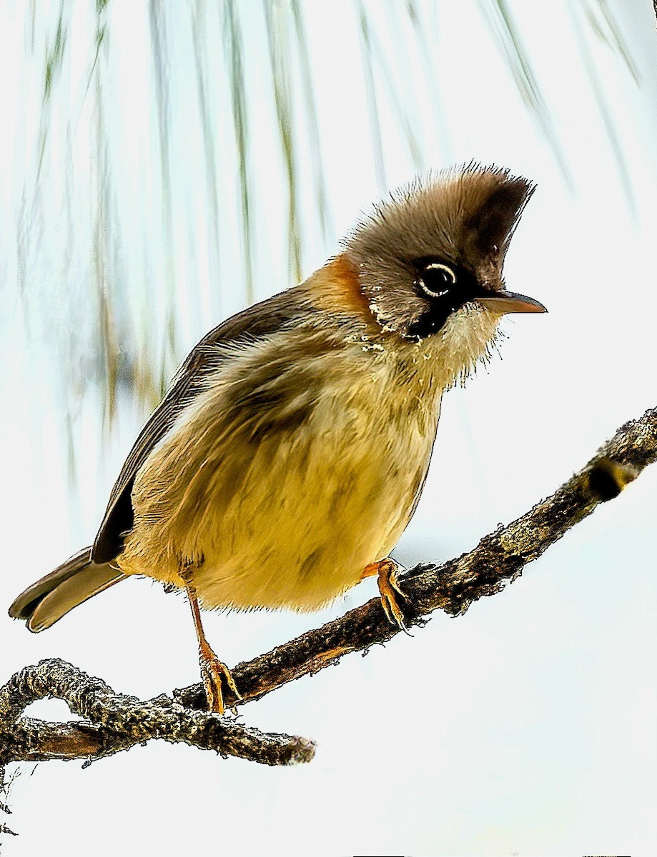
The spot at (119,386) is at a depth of 0.228m.
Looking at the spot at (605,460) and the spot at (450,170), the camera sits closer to the spot at (605,460).
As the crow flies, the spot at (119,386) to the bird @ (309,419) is 0.033m.
